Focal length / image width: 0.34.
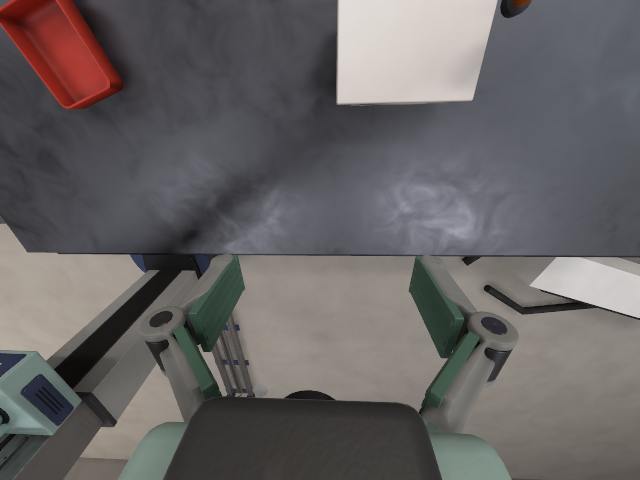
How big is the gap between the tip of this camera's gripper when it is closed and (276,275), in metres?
1.520

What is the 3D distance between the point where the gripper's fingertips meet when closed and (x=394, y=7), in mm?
247

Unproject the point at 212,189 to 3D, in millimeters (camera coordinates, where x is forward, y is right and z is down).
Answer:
(371, -169, -79)

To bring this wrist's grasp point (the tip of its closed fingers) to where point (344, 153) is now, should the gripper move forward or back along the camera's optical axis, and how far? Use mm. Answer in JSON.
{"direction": "forward", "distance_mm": 202}

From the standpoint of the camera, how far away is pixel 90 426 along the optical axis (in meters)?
0.753

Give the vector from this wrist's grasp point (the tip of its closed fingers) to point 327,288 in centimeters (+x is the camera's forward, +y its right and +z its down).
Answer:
(150.9, 4.9, 31.9)

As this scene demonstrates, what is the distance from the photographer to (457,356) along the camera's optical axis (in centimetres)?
7.5

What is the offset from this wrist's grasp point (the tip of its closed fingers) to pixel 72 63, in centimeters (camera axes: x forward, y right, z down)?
(16.1, -31.3, -24.0)

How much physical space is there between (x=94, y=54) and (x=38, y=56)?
83 mm

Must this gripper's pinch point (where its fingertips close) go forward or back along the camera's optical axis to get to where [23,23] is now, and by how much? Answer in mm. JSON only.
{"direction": "forward", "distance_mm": 143}

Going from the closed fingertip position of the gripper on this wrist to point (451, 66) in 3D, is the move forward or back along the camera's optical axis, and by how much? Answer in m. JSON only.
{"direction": "forward", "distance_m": 0.095}

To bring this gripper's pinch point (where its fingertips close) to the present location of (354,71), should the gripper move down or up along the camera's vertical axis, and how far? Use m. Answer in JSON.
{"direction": "up", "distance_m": 0.186}

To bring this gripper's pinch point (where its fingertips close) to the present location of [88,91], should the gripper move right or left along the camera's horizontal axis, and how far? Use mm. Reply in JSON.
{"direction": "left", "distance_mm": 307}

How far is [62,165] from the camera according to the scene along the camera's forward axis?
363 millimetres

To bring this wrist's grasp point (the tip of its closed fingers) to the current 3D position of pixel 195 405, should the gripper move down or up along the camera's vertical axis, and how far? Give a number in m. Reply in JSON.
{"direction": "down", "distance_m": 0.030}

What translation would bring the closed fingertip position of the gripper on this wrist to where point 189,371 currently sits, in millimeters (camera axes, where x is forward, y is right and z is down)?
(-63, -43, 22)

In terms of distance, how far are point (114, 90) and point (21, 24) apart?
0.114m

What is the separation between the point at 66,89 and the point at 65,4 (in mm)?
95

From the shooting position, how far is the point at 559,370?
196.4 cm

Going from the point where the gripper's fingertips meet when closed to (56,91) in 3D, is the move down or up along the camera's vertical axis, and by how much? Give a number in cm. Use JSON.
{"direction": "up", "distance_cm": 20.5}
